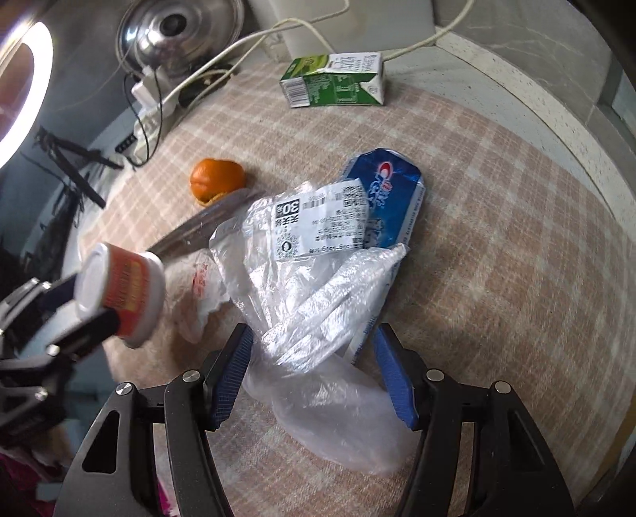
[request] Length of the straight line joining point x=487, y=248 and point x=274, y=416?
A) 25.7cm
B) 7.9cm
C) 17.3cm
D) 11.7cm
[reply] C)
[request] point x=188, y=360 or point x=274, y=416 nearer to camera
A) point x=274, y=416
B) point x=188, y=360
[reply] A)
[request] What's the distance from my viewpoint to point x=520, y=325?
A) 22.7cm
B) 102.5cm
C) 48.2cm
D) 10.7cm
[reply] D)
[request] Estimate how far from the lens point x=398, y=241 is.
A) 25.8cm
B) 13.8cm
C) 7.4cm
[reply] B)
[request] Depth of point x=192, y=323 from the viewer?
A) 7.7cm
B) 15.8cm
[reply] B)
[request] How far is point x=216, y=277 from me, looking through this camera?
A) 31.8cm
B) 7.7cm
C) 15.7cm
D) 3.8cm
[reply] C)
[request] Could you estimate how far point x=487, y=248 is from the camera?
A) 8.8cm
B) 13.6cm
[reply] B)
